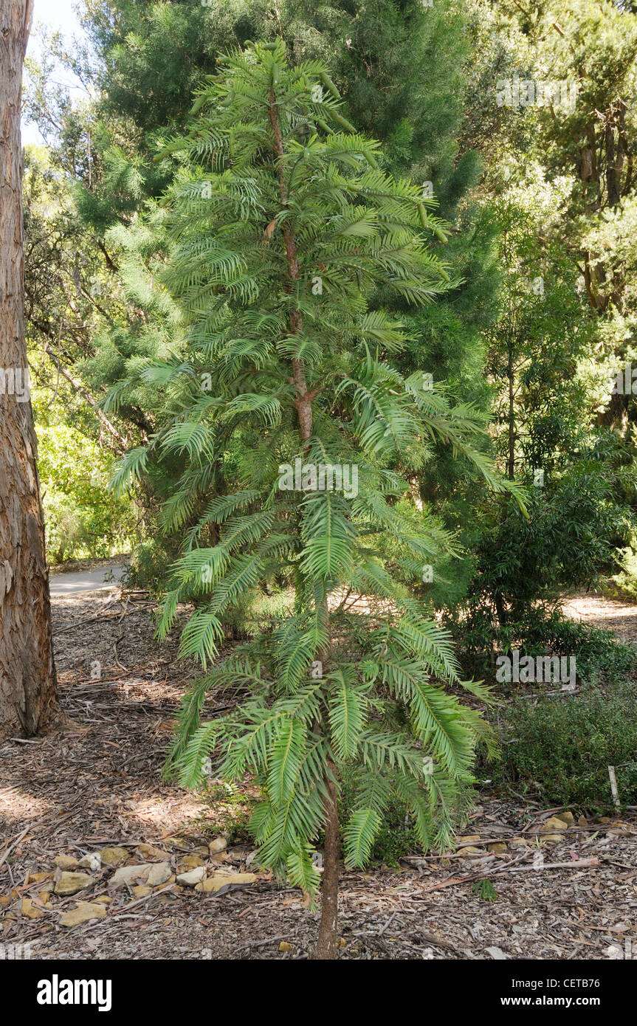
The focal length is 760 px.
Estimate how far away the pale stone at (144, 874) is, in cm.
373.8
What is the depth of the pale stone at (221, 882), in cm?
364.2
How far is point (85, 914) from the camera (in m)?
3.408
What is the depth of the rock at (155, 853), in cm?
396.7
